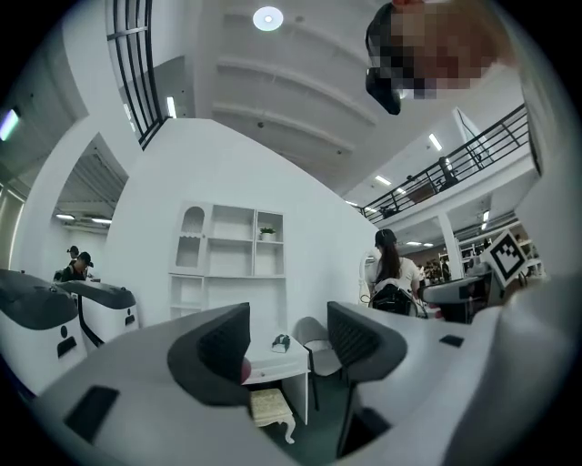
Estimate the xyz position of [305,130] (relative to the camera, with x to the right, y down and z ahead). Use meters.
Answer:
(0.527, -3.579, 4.109)

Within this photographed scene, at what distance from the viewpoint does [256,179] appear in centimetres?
169.3

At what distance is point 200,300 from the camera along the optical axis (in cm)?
108.4

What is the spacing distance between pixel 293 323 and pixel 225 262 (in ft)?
3.150

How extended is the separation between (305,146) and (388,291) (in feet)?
17.589

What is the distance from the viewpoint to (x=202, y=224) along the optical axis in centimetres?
111.0

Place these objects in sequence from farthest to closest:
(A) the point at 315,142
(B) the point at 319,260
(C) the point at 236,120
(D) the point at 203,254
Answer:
(A) the point at 315,142, (C) the point at 236,120, (B) the point at 319,260, (D) the point at 203,254

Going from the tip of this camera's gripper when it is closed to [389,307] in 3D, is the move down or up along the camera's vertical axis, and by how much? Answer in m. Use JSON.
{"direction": "down", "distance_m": 0.482}

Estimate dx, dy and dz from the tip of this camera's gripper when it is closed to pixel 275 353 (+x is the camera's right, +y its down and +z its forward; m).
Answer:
(-0.098, 0.726, 0.611)

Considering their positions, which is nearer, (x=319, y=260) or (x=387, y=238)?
(x=387, y=238)

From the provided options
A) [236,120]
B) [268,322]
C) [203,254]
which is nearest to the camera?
[203,254]

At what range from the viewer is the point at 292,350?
0.754m

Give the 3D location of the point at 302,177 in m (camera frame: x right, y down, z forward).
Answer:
(0.194, -0.866, 2.045)

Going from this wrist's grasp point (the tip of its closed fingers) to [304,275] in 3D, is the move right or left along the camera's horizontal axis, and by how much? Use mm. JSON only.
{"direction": "right", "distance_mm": 155}

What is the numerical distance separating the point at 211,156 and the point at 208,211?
991 mm

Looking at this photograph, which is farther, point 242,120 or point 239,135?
point 242,120

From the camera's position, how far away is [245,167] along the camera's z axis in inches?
66.60

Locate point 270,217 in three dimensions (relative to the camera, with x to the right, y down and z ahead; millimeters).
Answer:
(-201, -161, 1412)

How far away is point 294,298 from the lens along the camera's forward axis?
1.397 m

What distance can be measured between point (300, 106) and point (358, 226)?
4.219 metres

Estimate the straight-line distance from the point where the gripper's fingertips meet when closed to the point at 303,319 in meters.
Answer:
1.534

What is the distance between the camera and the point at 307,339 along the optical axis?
4.085ft

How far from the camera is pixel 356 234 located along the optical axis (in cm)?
211.4

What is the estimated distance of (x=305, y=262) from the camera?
5.170 ft

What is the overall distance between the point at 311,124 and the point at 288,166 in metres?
3.414

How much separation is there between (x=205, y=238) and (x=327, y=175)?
19.622 ft
